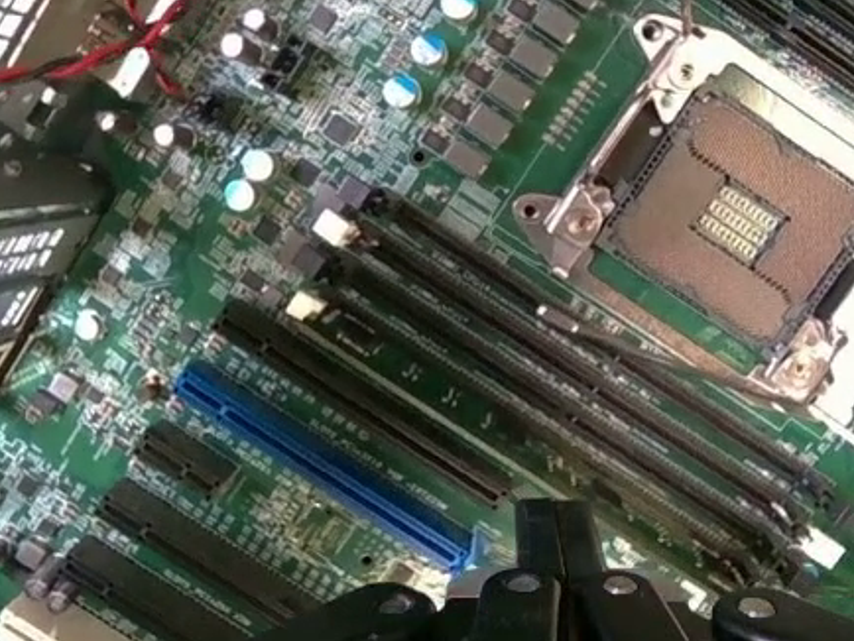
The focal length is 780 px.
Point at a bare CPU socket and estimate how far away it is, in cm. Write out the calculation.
Position in the image: (738, 221)
Opposite edges: (648, 160), (828, 284)
Size in pixels = sqrt((828 - 648)^2 + (284 - 160)^2) = 219 px
Physical size ≈ 5.8 cm
Distance = focal length * physical size / size in pixels = 780 * 5.8 / 219 = 20.7 cm
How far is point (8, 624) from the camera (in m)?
0.204
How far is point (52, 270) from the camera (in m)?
0.205
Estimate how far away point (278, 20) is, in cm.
20.4
